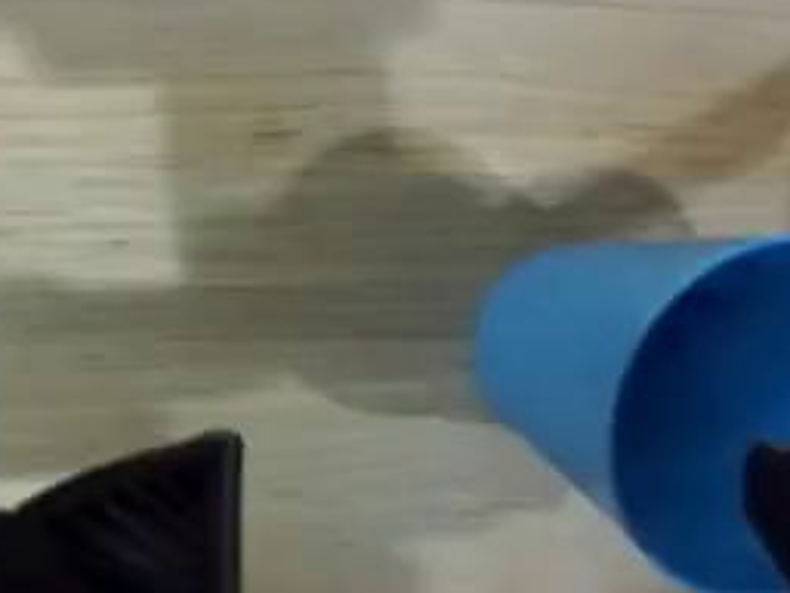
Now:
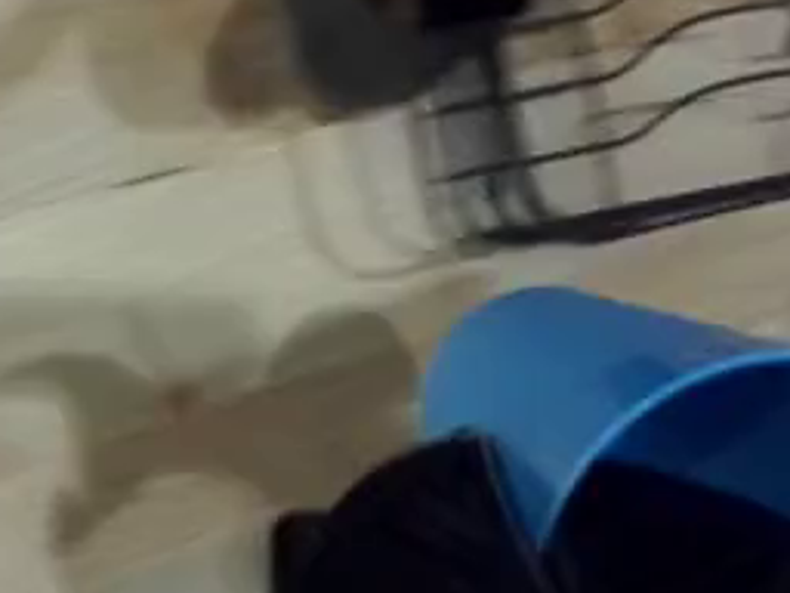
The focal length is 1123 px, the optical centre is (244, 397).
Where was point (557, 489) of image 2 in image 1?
on the gripper
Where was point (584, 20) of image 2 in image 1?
out of view
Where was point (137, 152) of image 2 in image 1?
out of view
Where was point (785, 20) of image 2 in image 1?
out of view
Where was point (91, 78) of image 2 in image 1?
out of view
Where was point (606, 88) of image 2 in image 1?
out of view
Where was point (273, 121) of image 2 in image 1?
out of view
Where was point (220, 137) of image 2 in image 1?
out of view
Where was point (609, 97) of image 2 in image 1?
out of view
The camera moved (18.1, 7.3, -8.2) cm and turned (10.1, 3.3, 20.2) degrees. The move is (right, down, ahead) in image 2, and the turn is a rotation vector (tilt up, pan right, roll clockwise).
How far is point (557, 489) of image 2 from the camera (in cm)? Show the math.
In image 1: it moves with the camera, so can't triangulate
Depth ≈ 17.4 cm
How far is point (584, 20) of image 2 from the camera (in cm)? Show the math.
In image 1: out of view, so can't triangulate
Depth ≈ 48.2 cm
